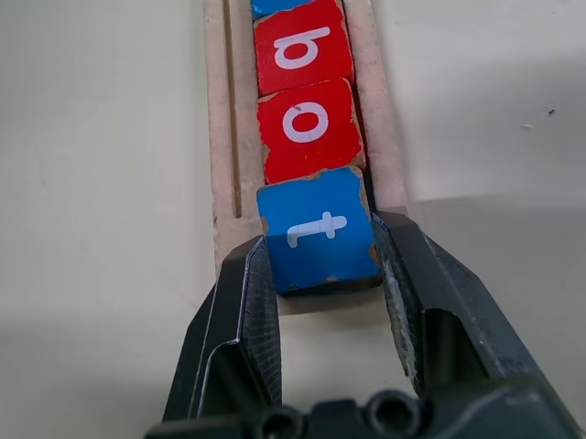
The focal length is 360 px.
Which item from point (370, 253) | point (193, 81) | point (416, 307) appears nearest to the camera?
point (416, 307)

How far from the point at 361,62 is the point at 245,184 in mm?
55

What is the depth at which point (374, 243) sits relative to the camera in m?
0.096

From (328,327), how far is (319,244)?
23 mm

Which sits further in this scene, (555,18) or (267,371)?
(555,18)

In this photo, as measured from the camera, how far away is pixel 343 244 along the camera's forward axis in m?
0.097

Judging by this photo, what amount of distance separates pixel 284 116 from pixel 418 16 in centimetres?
6.1

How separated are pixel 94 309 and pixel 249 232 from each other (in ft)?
0.186

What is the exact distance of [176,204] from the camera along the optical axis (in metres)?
0.119

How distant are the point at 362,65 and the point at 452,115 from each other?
0.108 feet

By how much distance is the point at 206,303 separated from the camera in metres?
0.071

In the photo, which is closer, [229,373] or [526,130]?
[229,373]

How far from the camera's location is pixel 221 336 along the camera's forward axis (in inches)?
2.49

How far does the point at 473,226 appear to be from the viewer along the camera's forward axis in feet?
0.339

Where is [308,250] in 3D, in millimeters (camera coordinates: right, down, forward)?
(5, 8, 99)

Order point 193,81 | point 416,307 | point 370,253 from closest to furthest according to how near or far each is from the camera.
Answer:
point 416,307
point 370,253
point 193,81

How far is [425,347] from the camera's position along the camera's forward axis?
0.202 feet

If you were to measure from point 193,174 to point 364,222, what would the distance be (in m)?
0.059

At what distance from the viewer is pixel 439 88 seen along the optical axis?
115mm

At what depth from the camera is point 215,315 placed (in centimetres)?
6.7

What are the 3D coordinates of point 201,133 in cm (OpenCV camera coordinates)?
(-3.0, -3.0, 12.4)

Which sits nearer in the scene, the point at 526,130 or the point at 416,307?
the point at 416,307

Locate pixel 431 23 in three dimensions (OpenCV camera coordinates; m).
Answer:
(0.049, -0.067, 0.121)
